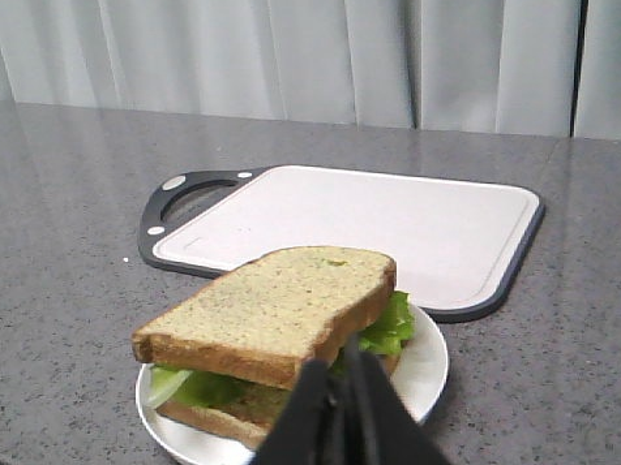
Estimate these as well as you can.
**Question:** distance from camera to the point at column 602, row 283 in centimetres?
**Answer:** 47cm

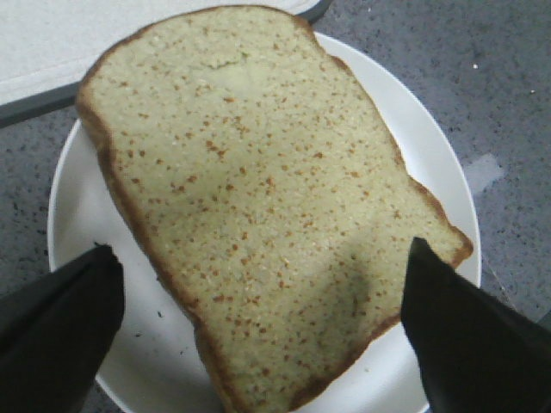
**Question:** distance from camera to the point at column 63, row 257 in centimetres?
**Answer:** 15cm

